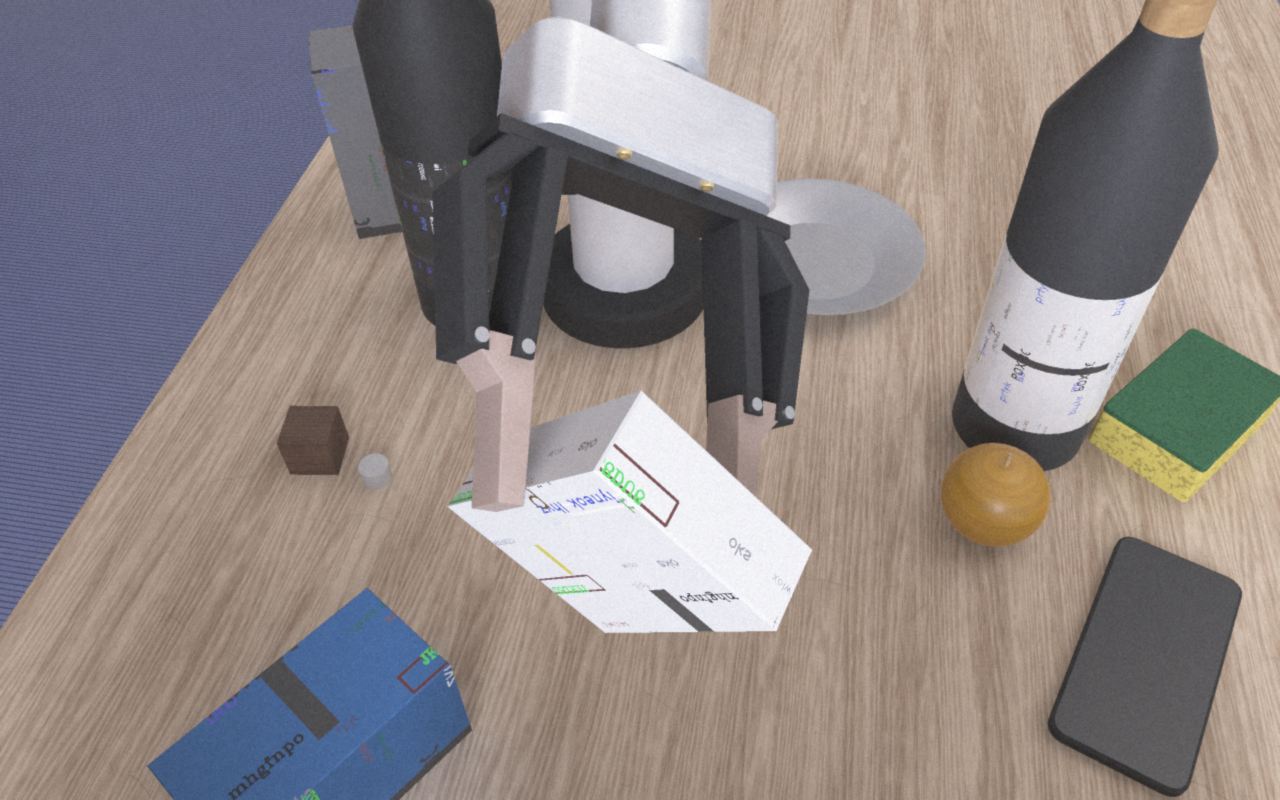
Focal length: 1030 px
Which one is closer to the lens, pixel (x=754, y=137) or the sponge @ (x=1187, y=413), in this image?
Options: the sponge @ (x=1187, y=413) | pixel (x=754, y=137)
Answer:
pixel (x=754, y=137)
Which lies at the greater depth: the cap @ (x=375, y=471) or the phone @ (x=1147, y=666)?
Options: the phone | the cap
Answer:
the cap
I'd like the distance from the camera to the bottle @ (x=1091, y=237).
Options: 221.5 cm | 54.0 cm | 86.5 cm | 138.4 cm
Answer:
54.0 cm
How far do you reckon pixel (x=754, y=137) is from pixel (x=449, y=737)?
Options: 54.1 cm | 36.5 cm | 80.3 cm | 24.6 cm
Answer:
36.5 cm
Range to pixel (x=341, y=109)?
Options: 439.4 cm | 137.7 cm | 77.1 cm | 245.9 cm
Answer:
77.1 cm
Camera-to-pixel (x=992, y=470) range?
Options: 32.9 cm | 61.2 cm | 113.9 cm | 211.9 cm
Answer:
61.2 cm
